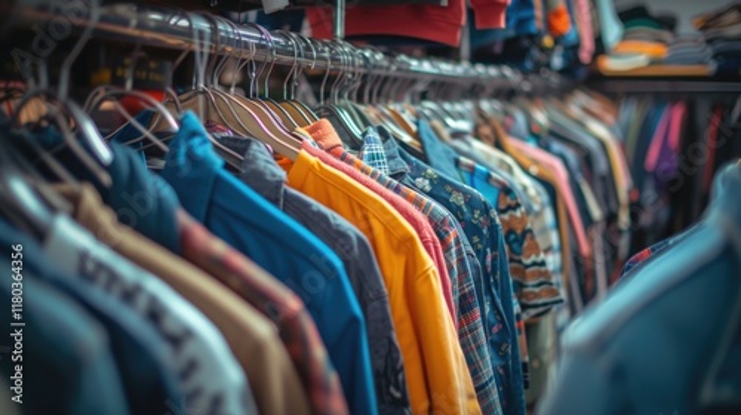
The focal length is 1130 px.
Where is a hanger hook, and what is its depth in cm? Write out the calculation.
Position in the image: (239, 57)
Opposite edges: (233, 94), (236, 24)
Apparent span = √((236 - 233)² + (94 - 24)²) = 70 px
Real span ≈ 9.5 cm
Distance from the camera = focal length × real span / apparent span = 1130 × 9.5 / 70 = 153.4 cm
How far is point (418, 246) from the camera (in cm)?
136.3
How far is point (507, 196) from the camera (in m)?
1.753
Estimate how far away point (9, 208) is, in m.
1.074
